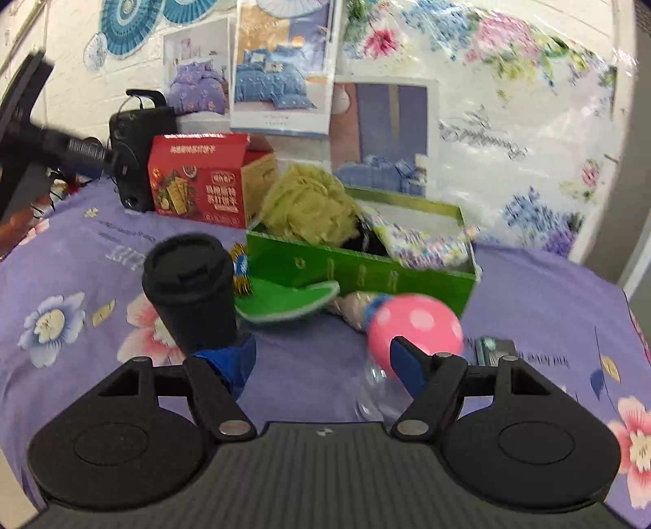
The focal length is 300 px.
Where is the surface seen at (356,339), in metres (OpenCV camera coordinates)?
(0.036, 0.083, 0.334)

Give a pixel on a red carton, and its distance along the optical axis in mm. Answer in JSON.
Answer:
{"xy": [204, 183], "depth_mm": 483}

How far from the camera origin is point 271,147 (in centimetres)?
54.6

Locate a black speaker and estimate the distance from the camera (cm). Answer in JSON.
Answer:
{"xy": [134, 163], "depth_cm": 49.9}

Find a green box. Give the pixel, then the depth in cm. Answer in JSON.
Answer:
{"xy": [358, 269], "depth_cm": 34.0}

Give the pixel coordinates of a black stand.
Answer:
[37, 138]

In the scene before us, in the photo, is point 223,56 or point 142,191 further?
point 142,191

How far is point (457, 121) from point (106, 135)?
91.3 centimetres

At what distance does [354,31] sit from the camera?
0.383m

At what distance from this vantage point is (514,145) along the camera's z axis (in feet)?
1.264

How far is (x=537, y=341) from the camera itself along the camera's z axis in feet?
1.031

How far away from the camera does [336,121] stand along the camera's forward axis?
1.557 feet

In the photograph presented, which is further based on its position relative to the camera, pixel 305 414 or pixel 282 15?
pixel 282 15

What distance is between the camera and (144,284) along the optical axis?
230 mm

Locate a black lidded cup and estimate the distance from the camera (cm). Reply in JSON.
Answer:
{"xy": [191, 285], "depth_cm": 22.0}

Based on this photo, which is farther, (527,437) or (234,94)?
(234,94)

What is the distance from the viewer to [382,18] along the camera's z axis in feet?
1.161

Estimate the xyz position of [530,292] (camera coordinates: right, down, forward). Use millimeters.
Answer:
(316, 41, 387)

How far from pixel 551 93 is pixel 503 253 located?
11.49 inches

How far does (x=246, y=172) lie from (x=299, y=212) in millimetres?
191

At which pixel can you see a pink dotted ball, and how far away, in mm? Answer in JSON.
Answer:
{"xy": [415, 326], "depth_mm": 183}

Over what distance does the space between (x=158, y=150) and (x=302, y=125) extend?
0.931 feet

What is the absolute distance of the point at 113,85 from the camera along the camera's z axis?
22.59 inches
